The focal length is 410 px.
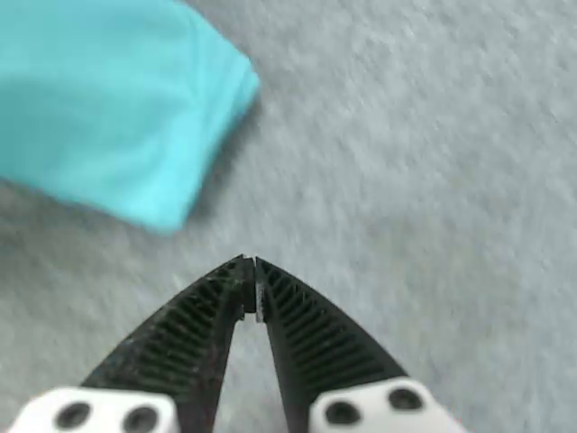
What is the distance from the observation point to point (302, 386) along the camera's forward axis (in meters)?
0.085

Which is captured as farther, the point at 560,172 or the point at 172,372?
the point at 560,172

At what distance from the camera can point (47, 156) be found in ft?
0.743

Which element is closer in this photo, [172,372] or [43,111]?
[172,372]

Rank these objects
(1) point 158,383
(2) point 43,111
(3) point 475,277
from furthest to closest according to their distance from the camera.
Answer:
(3) point 475,277, (2) point 43,111, (1) point 158,383

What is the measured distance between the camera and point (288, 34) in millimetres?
265

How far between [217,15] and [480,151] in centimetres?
20.1

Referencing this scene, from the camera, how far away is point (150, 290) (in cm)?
25.7

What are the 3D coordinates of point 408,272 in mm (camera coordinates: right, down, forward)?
(89, 44, 288)

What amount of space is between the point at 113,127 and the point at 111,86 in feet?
0.077

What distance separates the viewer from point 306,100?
0.269 metres

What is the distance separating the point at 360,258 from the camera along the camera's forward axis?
28.1 cm

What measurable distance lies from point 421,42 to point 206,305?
250mm

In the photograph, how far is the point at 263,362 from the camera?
272 millimetres

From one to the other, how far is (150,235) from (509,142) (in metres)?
0.258

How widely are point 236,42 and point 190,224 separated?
0.118 metres

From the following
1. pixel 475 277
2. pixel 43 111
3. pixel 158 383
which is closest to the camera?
pixel 158 383

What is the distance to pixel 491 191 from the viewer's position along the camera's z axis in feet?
0.973

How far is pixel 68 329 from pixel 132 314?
0.038 meters

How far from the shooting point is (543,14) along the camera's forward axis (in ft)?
0.974

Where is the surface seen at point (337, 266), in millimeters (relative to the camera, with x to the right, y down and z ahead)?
(38, 38, 279)

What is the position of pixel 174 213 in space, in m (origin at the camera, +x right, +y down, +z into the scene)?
(-0.065, 0.002, 0.247)

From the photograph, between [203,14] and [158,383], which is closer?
[158,383]
